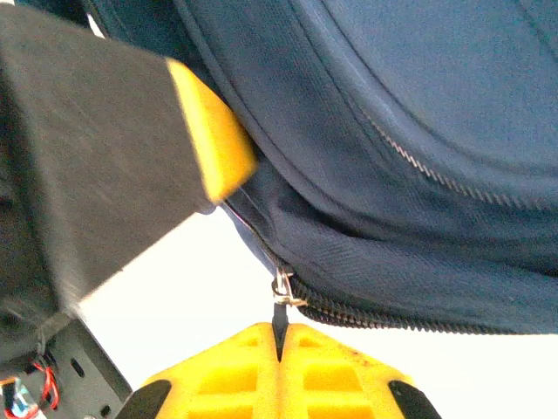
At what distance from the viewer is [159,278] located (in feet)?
0.706

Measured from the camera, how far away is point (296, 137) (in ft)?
0.317

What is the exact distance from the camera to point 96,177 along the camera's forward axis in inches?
2.60

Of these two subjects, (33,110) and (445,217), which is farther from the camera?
(445,217)

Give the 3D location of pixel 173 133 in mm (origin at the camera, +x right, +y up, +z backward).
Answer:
(-24, 18, -78)

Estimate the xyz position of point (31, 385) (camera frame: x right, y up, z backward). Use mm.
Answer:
(-186, -129, -256)

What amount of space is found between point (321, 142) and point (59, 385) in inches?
10.63

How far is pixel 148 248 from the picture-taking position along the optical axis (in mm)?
71

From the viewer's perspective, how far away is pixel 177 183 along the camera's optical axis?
7.7 centimetres

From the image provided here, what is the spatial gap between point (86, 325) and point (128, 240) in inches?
8.48

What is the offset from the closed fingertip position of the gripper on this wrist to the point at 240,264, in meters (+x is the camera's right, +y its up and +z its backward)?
(-0.023, 0.007, -0.102)

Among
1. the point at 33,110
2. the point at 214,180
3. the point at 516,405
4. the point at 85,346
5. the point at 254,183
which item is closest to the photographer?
the point at 33,110

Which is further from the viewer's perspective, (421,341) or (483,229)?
(421,341)

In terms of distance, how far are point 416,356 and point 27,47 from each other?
0.599 feet

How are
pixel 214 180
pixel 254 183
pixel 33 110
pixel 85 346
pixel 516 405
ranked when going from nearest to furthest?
1. pixel 33 110
2. pixel 214 180
3. pixel 254 183
4. pixel 516 405
5. pixel 85 346

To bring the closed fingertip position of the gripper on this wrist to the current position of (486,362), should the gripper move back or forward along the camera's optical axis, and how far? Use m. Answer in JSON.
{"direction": "forward", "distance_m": 0.062}

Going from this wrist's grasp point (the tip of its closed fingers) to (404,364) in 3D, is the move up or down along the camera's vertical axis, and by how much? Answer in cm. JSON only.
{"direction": "down", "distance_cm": 3.9}

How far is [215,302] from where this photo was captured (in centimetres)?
20.2

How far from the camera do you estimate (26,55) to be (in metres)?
0.061

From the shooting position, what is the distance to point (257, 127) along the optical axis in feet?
0.323

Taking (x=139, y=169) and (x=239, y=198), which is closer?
(x=139, y=169)

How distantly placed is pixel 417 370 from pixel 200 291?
12.5cm

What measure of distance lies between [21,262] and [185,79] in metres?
0.052

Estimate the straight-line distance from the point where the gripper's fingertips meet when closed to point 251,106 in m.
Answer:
0.067

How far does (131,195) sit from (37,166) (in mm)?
17

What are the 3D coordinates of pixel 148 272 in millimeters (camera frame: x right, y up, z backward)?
(-83, -38, -218)

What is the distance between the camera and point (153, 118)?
0.247 ft
